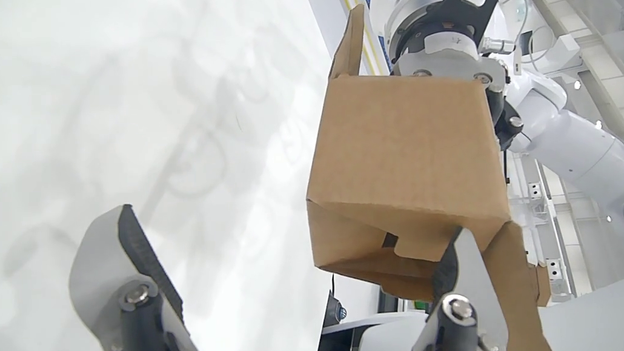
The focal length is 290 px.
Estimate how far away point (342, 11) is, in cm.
249.4
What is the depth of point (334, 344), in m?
0.745
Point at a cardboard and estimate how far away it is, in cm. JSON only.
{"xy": [407, 168], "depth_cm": 12.0}
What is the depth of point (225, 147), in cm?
30.1
